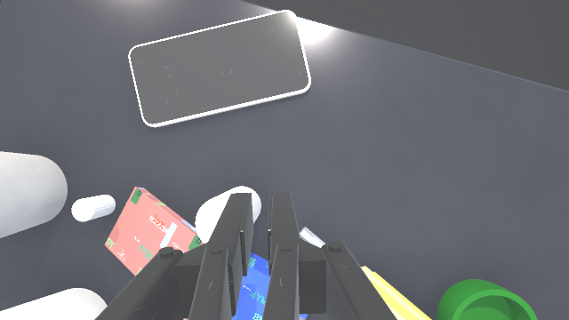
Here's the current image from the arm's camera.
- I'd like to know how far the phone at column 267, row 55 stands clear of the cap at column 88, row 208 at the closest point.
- 6.9 centimetres.
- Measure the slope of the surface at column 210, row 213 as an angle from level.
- 0°.
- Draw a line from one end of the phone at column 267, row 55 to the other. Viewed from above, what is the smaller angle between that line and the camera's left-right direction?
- 13°.
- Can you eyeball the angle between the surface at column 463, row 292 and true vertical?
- 3°.
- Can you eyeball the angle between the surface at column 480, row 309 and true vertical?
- 90°.
